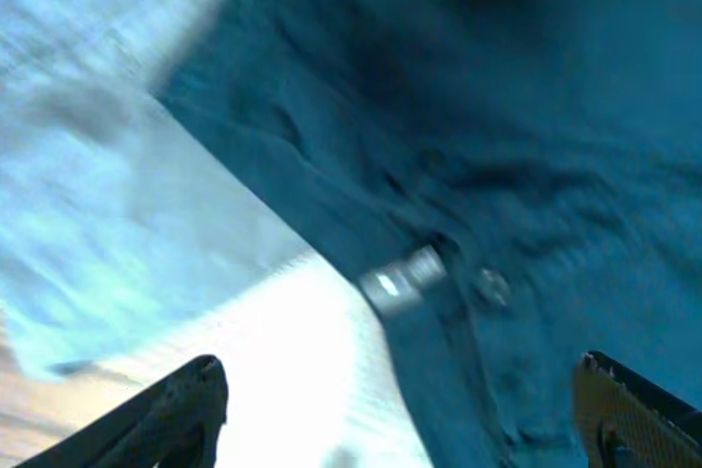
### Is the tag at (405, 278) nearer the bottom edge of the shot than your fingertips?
No.

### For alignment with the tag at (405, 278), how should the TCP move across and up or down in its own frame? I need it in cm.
Right: 0.3 cm / down: 9.0 cm.

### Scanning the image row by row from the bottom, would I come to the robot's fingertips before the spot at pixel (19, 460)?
No.

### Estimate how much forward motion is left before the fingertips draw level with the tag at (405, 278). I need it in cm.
17.1 cm.

